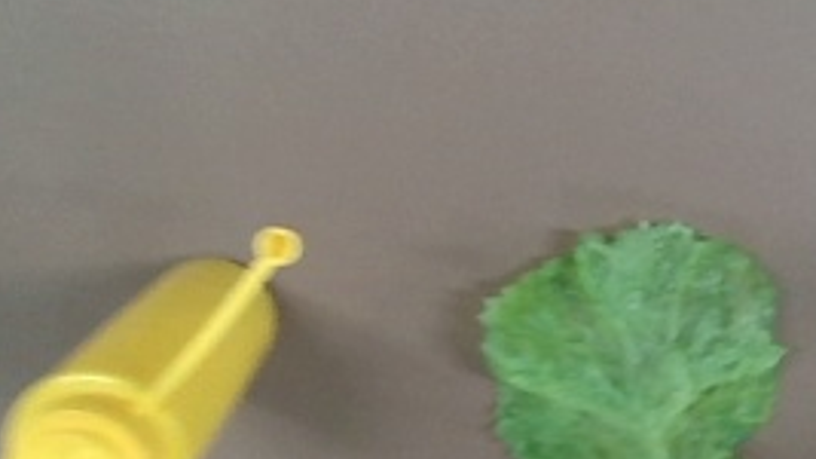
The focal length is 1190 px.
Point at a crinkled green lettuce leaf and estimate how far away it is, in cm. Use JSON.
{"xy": [634, 353], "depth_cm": 43.9}
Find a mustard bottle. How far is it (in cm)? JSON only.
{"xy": [105, 442], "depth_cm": 30.4}
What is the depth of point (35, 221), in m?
0.440
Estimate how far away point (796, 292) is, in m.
0.456
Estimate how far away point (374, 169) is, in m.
0.439
